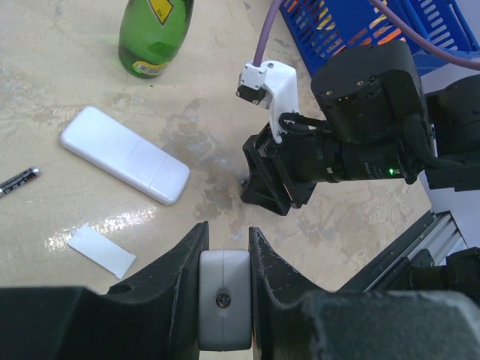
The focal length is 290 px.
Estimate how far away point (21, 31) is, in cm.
31.1
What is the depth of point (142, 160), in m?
0.322
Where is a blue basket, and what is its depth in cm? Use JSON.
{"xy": [325, 26], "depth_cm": 52.8}
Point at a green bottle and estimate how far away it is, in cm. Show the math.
Pixel: (154, 29)
Endpoints: (120, 33), (182, 41)
Size in pixels = √((182 − 120)² + (41 − 33)²) = 63 px
True size ≈ 7.2 cm
Distance = focal length × true size ÷ size in pixels = 290 × 7.2 ÷ 63 = 33.1 cm
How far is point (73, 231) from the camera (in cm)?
27.9
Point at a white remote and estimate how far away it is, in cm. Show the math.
Pixel: (94, 136)
Endpoints: (71, 122), (181, 191)
Size in pixels = √((181 − 71)² + (191 − 122)²) = 130 px
True size ≈ 13.2 cm
Distance = focal length × true size ÷ size in pixels = 290 × 13.2 ÷ 130 = 29.4 cm
